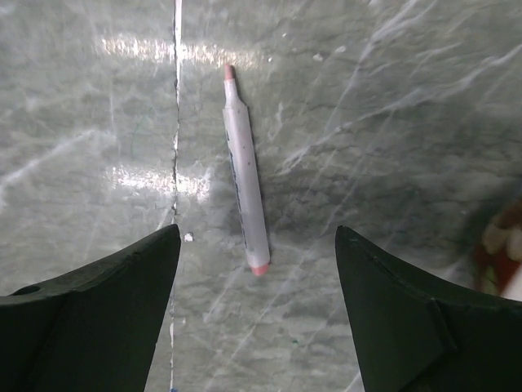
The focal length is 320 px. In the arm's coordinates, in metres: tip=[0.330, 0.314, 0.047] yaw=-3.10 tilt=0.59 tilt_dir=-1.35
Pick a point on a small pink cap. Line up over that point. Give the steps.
Small pink cap: pixel (258, 271)
Spot straight below the gripper: (264, 212)
Error right in the picture ≈ -0.003 m
Error up in the picture ≈ -0.036 m
Picture right, in the arm's axes = (cos(yaw), sin(yaw)) = (cos(-3.10), sin(-3.10)) = (-0.999, -0.042)
Picture up, in the arm's axes = (-sin(yaw), cos(yaw)) = (0.042, -0.999)
Move = error right * picture right + error up * picture up = -0.003 * (-0.999, -0.042) + (-0.036) * (0.042, -0.999) = (0.001, 0.036) m
Goal = tip + move = (0.330, 0.314) + (0.001, 0.036) = (0.331, 0.350) m
Distance to move = sqrt(0.001^2 + 0.036^2) = 0.036 m
Lined up before the move (within 0.02 m)? 0.036 >= 0.02, so no
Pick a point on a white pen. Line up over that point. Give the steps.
White pen: pixel (234, 112)
Spot straight below the gripper: (264, 212)
Error right in the picture ≈ -0.014 m
Error up in the picture ≈ 0.054 m
Picture right, in the arm's axes = (cos(yaw), sin(yaw)) = (cos(-3.10), sin(-3.10)) = (-0.999, -0.042)
Picture up, in the arm's axes = (-sin(yaw), cos(yaw)) = (0.042, -0.999)
Move = error right * picture right + error up * picture up = -0.014 * (-0.999, -0.042) + 0.054 * (0.042, -0.999) = (0.016, -0.053) m
Goal = tip + move = (0.330, 0.314) + (0.016, -0.053) = (0.346, 0.261) m
Distance to move = sqrt(0.016^2 + (-0.053)^2) = 0.055 m
Lined up before the move (within 0.02 m)? 0.055 >= 0.02, so no
